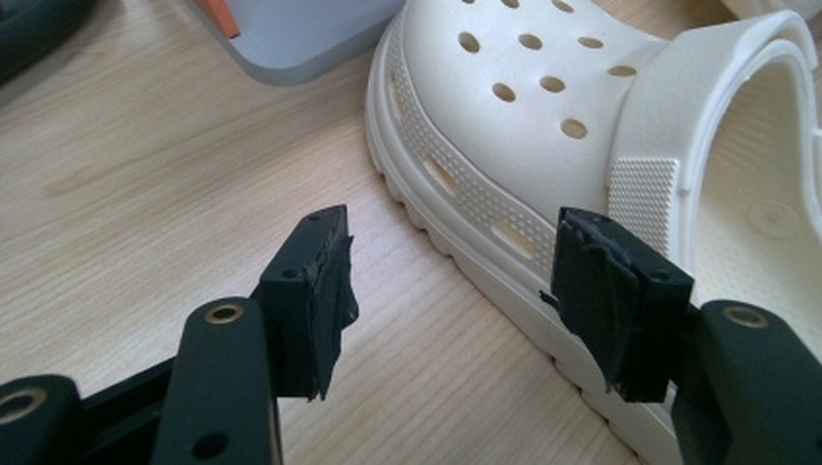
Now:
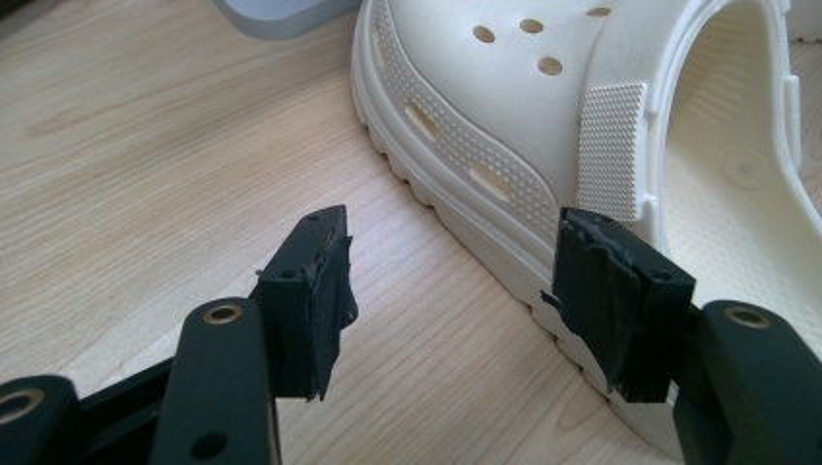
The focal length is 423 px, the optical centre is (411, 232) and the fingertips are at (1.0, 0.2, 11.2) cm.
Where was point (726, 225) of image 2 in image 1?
[752, 274]
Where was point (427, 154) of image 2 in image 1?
[445, 206]
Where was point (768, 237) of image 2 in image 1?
[797, 286]
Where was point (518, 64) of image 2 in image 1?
[541, 126]
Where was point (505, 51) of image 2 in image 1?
[526, 111]
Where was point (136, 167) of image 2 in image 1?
[154, 224]
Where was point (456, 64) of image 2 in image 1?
[476, 124]
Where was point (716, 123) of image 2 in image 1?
[741, 171]
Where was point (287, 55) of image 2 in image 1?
[301, 101]
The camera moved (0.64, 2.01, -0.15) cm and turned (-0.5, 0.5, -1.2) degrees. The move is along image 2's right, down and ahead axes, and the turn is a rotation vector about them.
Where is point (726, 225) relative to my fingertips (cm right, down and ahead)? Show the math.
In image 1: (752, 274)
Lens distortion: small
With the camera's turn undone = (752, 274) rotated by (0.5, -0.5, 1.2) degrees = (745, 277)
Shift in y = 277 - 225 = 52 px
Pixels from centre = 277 - 232 = 45 px
Depth = (focal length * move down - pixels from centre * move ahead) / shift = (423 * 2.01 - 45 * (-0.15)) / 52 = (850.23 - (-6.75)) / 52 = 856.98 / 52 = 16.5 cm
Right of the camera = (x - centre x) * depth / focal length = (726 - 411) * 16.5 / 423 = 12.3 cm
Down from the camera = (y - centre y) * depth / focal length = (225 - 232) * 16.5 / 423 = -0.3 cm
From the fingertips = (right, down, depth) - fingertips = (12.3, -0.3, 16.5) - (1.0, 0.2, 11.2) = (11.3, -0.5, 5.3) cm
If I closed now, would that point be between the fingertips? no
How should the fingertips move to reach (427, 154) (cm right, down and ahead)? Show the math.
In image 1: (445, 206)
Lens distortion: small
With the camera's turn undone = (445, 206) rotated by (0.5, -0.5, 1.2) degrees = (442, 203)
Shift in y = 203 - 154 = 49 px
Pixels from centre = 203 - 232 = -29 px
Depth = (focal length * move down - pixels from centre * move ahead) / shift = (423 * 2.01 - (-29) * (-0.15)) / 49 = (850.23 - 4.35) / 49 = 845.88 / 49 = 17.3 cm
Right of the camera = (x - centre x) * depth / focal length = (427 - 411) * 17.3 / 423 = 0.7 cm
Down from the camera = (y - centre y) * depth / focal length = (154 - 232) * 17.3 / 423 = -3.2 cm
From the fingertips = (right, down, depth) - fingertips = (0.7, -3.2, 17.3) - (1.0, 0.2, 11.2) = (-0.3, -3.4, 6.1) cm
If I closed now, would that point be between the fingertips? no
